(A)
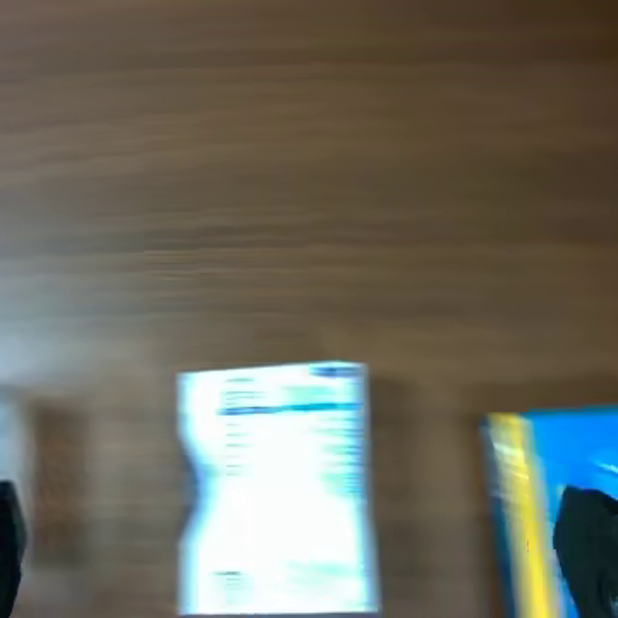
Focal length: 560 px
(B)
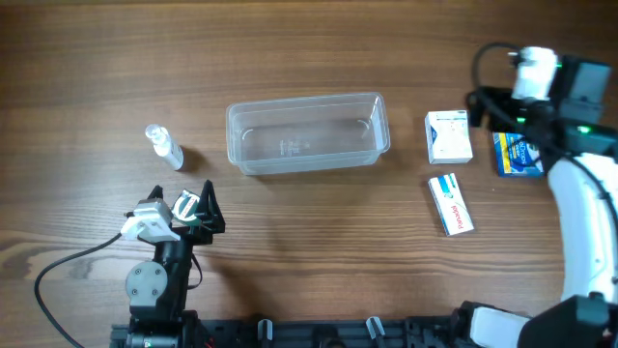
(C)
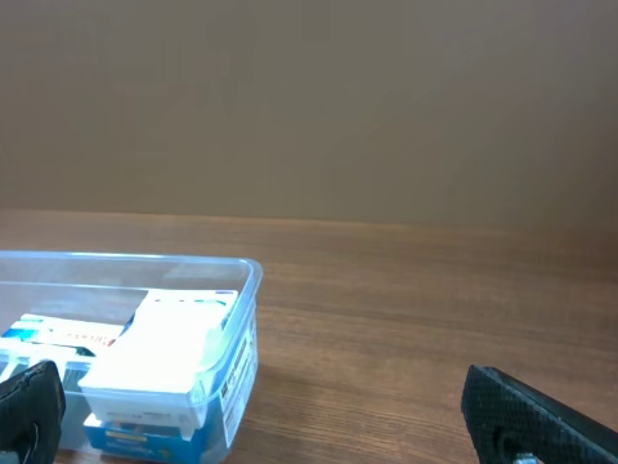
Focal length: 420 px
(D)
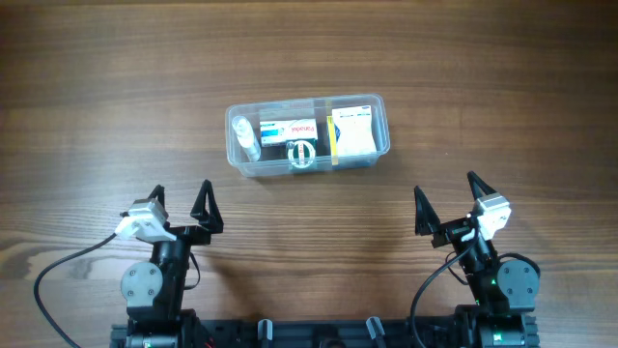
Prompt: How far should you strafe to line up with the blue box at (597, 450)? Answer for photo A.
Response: right: 13.3 centimetres

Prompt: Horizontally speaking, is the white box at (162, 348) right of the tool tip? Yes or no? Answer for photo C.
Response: no

